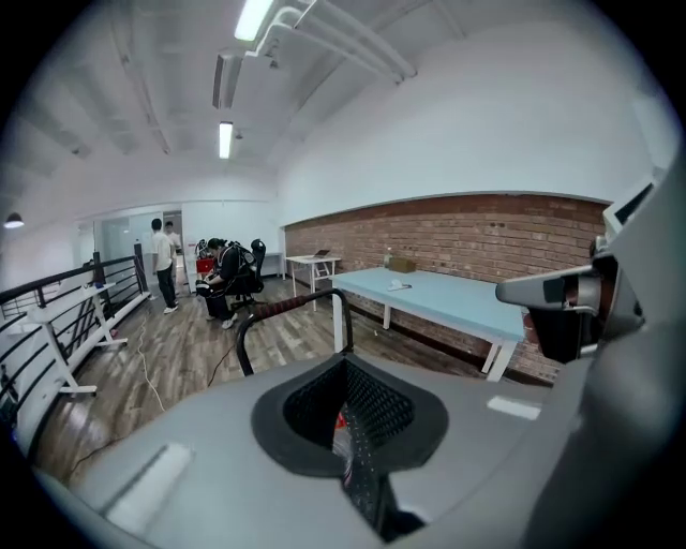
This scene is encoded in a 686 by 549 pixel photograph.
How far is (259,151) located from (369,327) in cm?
435.7

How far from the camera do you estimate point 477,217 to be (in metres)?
0.99

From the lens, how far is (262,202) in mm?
3913

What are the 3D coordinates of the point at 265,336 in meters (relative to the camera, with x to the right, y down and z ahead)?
(-0.862, 0.694, 1.645)

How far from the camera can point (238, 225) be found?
365.2cm

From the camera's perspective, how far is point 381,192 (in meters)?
1.54

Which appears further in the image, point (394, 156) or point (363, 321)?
point (363, 321)

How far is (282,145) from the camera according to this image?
285.5 cm

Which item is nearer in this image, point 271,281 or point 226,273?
point 226,273

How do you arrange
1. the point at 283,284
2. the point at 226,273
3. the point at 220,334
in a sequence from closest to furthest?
the point at 220,334 < the point at 226,273 < the point at 283,284

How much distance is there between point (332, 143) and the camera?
2.00 m

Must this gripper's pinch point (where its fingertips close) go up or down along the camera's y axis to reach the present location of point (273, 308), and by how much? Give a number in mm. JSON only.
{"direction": "down", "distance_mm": 52}

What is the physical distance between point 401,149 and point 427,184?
0.47 meters

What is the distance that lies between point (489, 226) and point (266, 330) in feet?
7.86

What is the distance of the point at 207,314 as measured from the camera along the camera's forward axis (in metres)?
2.01

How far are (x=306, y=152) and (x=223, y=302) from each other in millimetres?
2953

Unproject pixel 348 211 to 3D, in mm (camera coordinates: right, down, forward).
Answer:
(91, -862, 2131)

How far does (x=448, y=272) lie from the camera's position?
1238mm

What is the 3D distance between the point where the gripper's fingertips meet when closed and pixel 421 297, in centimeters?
78.5

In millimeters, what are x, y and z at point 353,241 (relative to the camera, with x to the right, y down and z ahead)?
(147, -440, 2144)

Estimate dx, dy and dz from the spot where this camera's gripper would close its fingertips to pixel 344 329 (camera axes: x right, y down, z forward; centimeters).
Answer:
(2.0, 59.3, 171.2)

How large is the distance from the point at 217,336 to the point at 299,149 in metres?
3.63

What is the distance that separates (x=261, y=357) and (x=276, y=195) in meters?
4.26

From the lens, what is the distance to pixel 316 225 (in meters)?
2.86

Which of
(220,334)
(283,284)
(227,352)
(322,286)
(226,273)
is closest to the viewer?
(227,352)

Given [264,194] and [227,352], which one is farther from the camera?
[264,194]

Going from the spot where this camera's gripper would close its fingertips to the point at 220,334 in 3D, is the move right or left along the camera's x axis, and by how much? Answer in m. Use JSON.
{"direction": "left", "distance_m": 1.459}
